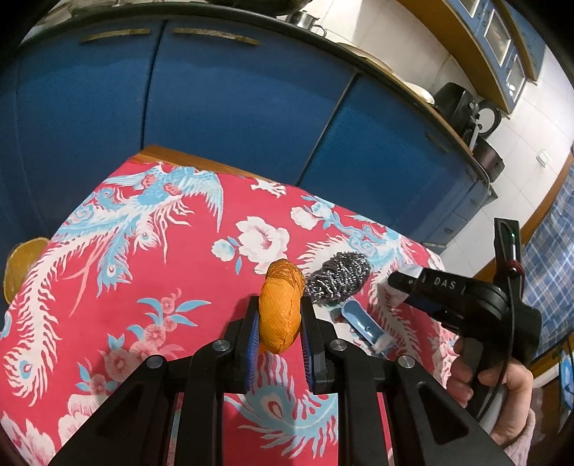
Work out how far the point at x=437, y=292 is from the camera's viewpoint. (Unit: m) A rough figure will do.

0.15 metres.

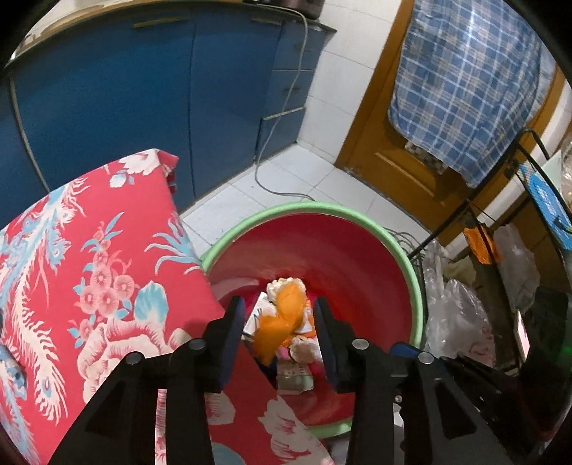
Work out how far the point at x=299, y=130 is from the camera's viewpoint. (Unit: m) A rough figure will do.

1.21 metres.

